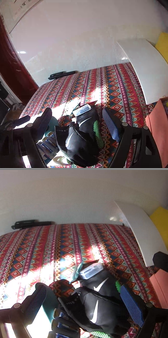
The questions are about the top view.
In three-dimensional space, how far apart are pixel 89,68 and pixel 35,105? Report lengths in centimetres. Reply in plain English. The distance of pixel 89,68 from pixel 35,105 is about 57.4 cm.
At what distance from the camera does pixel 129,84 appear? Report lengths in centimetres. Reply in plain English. Relative to the camera, pixel 129,84 sits at a depth of 37.6 cm.
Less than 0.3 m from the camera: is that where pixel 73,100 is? no
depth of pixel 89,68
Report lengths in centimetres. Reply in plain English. The z-distance from the camera to pixel 89,68 is 75.1 cm.
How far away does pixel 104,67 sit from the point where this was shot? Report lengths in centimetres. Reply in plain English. The z-distance from the camera to pixel 104,67 is 60.6 cm.
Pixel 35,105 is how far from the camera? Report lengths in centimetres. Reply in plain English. Pixel 35,105 sits 52.6 cm from the camera.
